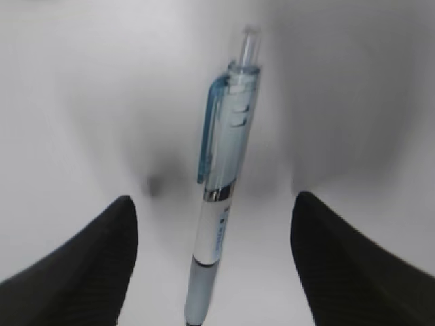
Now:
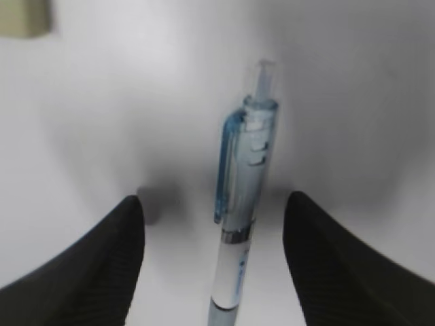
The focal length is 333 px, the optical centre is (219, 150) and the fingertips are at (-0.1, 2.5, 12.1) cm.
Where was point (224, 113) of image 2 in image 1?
[210, 77]
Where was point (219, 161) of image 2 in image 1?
[204, 124]
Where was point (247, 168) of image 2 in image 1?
[229, 129]
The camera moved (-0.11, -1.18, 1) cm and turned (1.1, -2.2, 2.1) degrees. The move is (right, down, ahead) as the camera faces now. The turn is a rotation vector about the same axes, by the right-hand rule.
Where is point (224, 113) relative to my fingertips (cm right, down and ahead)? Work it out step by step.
Match in image 1: (210, 77)
Lens distortion: small
Without the rotation = (210, 77) rotated by (-1.1, 2.2, -2.1) degrees = (220, 84)
Disparity in y = 84 − 113 = -29 px
Pixels from centre = 84 − 150 = -66 px
Depth = (focal length × move down − pixels from centre × move ahead) / disparity = (333 × (-1.18) − (-66) × 1) / (-29) = (-392.94 − (-66)) / (-29) = -326.94 / (-29) = 11.3 cm
Right of the camera = (x − centre x) × depth / focal length = (224 − 219) × 11.3 / 333 = 0.2 cm
Down from the camera = (y − centre y) × depth / focal length = (113 − 150) × 11.3 / 333 = -1.3 cm
From the fingertips = (right, down, depth) − fingertips = (0.2, -1.3, 11.3) − (-0.1, 2.5, 12.1) = (0.3, -3.8, -0.8) cm
Between the fingers? no
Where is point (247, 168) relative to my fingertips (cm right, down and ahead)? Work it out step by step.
Match in image 1: (229, 129)
Lens distortion: small
Without the rotation = (229, 129) rotated by (-1.1, 2.2, -2.1) degrees = (241, 135)
Disparity in y = 135 − 168 = -33 px
Pixels from centre = 135 − 150 = -15 px
Depth = (focal length × move down − pixels from centre × move ahead) / disparity = (333 × (-1.18) − (-15) × 1) / (-33) = (-392.94 − (-15)) / (-33) = -377.94 / (-33) = 11.5 cm
Right of the camera = (x − centre x) × depth / focal length = (247 − 219) × 11.5 / 333 = 1.0 cm
Down from the camera = (y − centre y) × depth / focal length = (168 − 150) × 11.5 / 333 = 0.6 cm
From the fingertips = (right, down, depth) − fingertips = (1.0, 0.6, 11.5) − (-0.1, 2.5, 12.1) = (1.1, -1.9, -0.6) cm
Between the fingers? no
